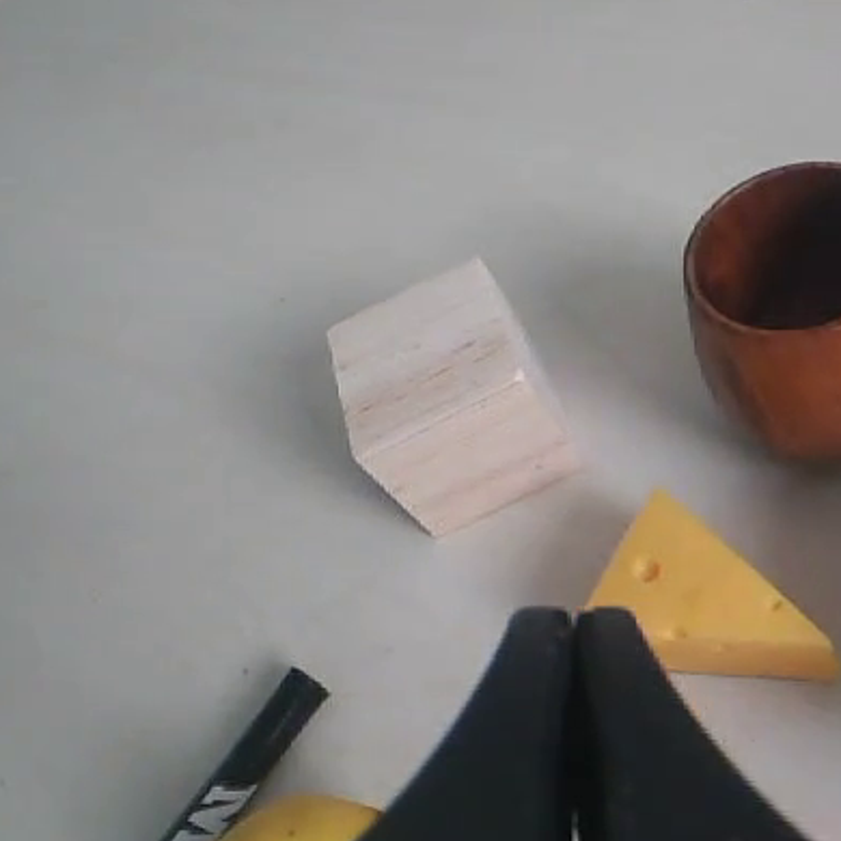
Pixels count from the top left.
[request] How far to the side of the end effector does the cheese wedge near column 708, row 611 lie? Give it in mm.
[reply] Probably 42 millimetres to the right.
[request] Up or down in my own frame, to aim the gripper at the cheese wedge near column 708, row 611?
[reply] Move the gripper down.
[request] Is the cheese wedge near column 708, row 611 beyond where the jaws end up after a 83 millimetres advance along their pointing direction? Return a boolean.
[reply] true
